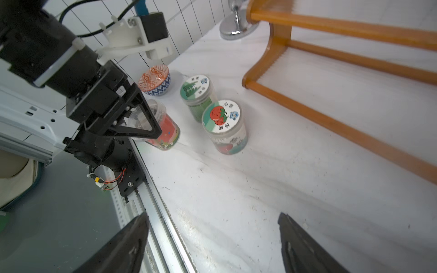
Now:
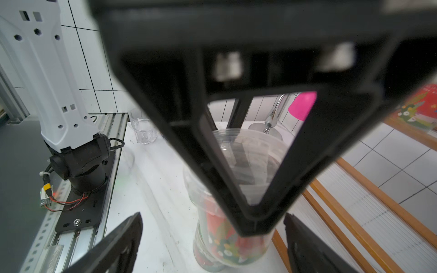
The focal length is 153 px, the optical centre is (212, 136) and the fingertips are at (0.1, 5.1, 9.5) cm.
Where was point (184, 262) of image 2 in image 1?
[215, 160]
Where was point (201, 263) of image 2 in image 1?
[225, 151]
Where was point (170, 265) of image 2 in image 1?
[206, 167]
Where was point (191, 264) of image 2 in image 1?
[220, 157]
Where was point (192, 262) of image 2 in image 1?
[220, 156]
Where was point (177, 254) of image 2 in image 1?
[207, 159]
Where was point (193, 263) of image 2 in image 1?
[221, 156]
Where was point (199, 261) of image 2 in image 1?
[223, 151]
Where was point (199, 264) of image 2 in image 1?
[225, 154]
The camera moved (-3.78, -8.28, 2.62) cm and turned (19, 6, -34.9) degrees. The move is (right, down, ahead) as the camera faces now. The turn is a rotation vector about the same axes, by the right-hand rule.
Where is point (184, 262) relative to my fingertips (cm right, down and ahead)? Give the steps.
Match in image 1: (215, 160)
Lens distortion: small, but non-square pixels can throw off triangulation
Depth by eye ≈ 29.1 cm
Right of the camera ≈ -5.2 cm
Down from the camera ≈ 22.4 cm
From the fingertips = (right, down, depth) - fingertips = (-5.2, 22.4, 29.1) - (0.1, 5.1, 9.5) = (-5.3, 17.3, 19.6) cm
Between the fingers? no
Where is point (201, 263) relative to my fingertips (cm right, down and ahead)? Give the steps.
Match in image 1: (225, 151)
Lens distortion: small, but non-square pixels can throw off triangulation
Depth by eye ≈ 27.8 cm
Right of the camera ≈ -1.8 cm
Down from the camera ≈ 21.5 cm
From the fingertips = (right, down, depth) - fingertips = (-1.8, 21.5, 27.8) - (0.1, 5.1, 9.5) = (-1.9, 16.4, 18.3) cm
Between the fingers? no
